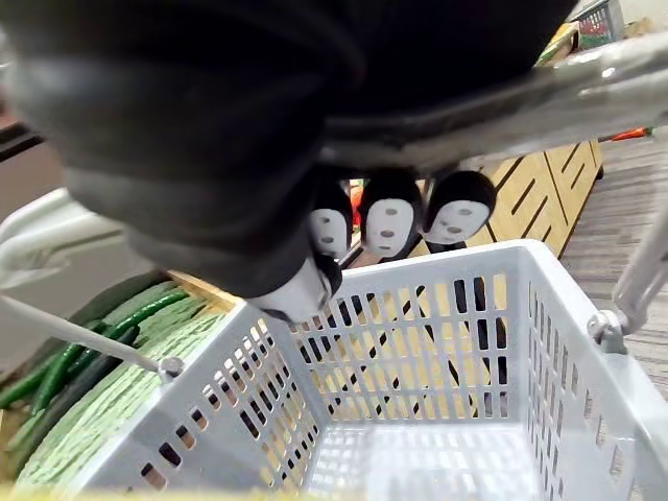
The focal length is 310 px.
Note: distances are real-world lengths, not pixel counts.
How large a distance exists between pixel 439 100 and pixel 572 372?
0.170m

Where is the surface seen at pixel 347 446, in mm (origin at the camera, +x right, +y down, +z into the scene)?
(23, 198, 338)

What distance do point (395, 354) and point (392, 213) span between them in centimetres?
26.2

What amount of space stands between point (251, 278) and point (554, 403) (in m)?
0.232

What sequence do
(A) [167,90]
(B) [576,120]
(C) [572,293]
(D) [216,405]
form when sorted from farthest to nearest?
(D) [216,405], (C) [572,293], (B) [576,120], (A) [167,90]

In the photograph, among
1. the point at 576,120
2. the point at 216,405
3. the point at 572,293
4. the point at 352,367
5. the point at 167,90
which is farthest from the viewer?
the point at 352,367

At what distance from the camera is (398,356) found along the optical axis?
0.316 meters

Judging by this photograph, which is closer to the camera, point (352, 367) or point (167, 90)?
point (167, 90)

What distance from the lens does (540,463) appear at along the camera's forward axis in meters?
0.254

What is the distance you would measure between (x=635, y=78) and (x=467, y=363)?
0.922ft

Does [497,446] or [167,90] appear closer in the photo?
[167,90]

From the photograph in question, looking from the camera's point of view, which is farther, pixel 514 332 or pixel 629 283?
pixel 514 332

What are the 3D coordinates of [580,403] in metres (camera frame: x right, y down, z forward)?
(0.128, 0.071, 0.157)

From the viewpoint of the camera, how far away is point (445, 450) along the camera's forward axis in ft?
1.008

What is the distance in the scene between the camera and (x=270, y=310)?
0.317 feet

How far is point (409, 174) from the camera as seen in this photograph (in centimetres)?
8.2

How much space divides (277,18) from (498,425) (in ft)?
1.217

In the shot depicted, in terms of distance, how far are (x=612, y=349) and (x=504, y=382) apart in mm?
283

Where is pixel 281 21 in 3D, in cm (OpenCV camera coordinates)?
(-0.6, -3.4, 4.4)

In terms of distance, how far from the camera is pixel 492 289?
25.4 cm

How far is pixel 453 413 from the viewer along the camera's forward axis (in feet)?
1.082

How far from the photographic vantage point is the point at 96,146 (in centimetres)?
4.8

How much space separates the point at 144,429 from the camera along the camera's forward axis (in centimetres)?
20.2
